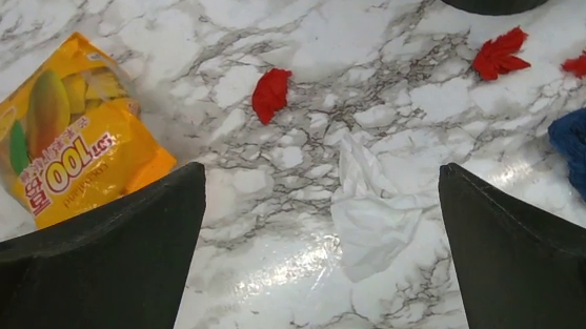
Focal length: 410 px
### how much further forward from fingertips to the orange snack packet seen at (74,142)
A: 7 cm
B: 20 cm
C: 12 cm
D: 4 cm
C: 12 cm

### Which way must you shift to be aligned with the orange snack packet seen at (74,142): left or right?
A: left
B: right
A: left

